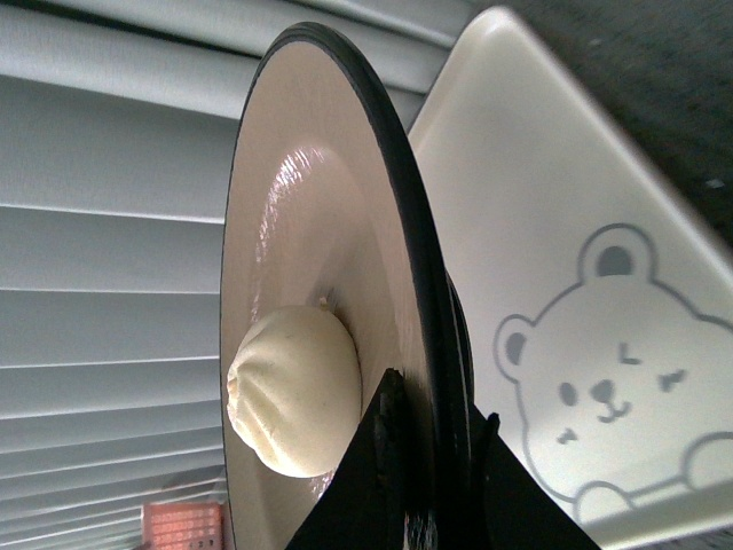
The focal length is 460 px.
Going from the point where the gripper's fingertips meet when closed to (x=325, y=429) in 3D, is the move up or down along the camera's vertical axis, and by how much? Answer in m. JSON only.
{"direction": "down", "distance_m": 0.024}

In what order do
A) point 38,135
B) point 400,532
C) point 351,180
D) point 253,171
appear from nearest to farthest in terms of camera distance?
1. point 400,532
2. point 351,180
3. point 253,171
4. point 38,135

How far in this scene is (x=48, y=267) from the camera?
406 mm

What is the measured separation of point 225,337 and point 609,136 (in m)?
0.224

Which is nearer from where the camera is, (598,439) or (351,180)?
(351,180)

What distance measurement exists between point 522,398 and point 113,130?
33.2 cm

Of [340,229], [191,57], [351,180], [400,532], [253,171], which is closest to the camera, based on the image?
[400,532]

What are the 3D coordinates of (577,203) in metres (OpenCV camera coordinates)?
(0.091, -0.033, 0.196)

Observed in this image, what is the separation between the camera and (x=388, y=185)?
0.079 m

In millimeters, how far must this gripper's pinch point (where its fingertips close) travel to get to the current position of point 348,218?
64

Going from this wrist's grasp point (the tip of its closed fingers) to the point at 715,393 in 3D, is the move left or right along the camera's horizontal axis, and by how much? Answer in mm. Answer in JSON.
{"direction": "right", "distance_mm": 103}

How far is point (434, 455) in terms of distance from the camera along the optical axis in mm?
71

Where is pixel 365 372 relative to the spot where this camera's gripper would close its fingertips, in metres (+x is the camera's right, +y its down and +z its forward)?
(-0.008, 0.008, 0.049)

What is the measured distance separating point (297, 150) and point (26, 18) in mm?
209

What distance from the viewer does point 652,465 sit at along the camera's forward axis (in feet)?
0.529

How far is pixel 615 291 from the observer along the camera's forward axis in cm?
17.9

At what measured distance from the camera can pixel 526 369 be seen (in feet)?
0.731

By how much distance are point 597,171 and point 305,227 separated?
122 mm

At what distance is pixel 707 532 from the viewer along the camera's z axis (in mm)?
144

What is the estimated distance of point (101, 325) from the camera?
1.713 ft

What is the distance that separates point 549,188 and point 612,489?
129 millimetres

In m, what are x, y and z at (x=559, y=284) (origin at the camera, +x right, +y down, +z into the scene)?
(0.087, 0.002, 0.205)

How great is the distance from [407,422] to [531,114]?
191 mm

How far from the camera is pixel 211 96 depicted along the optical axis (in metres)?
0.301

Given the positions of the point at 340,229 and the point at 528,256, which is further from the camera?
the point at 528,256

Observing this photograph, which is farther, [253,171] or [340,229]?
[253,171]

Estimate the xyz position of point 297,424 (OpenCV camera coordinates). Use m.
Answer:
(-0.021, 0.044, 0.140)
